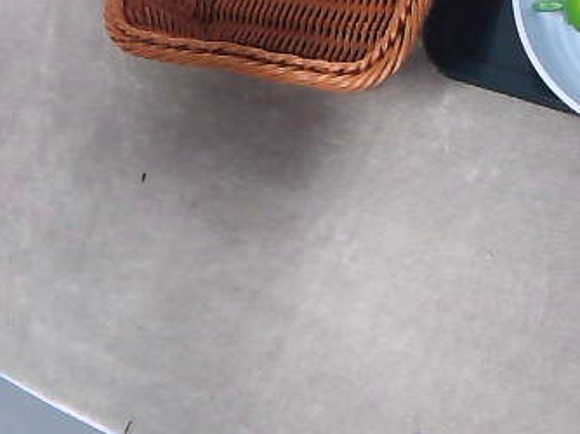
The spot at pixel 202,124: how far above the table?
~0.0 centimetres
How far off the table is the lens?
~39.5 centimetres
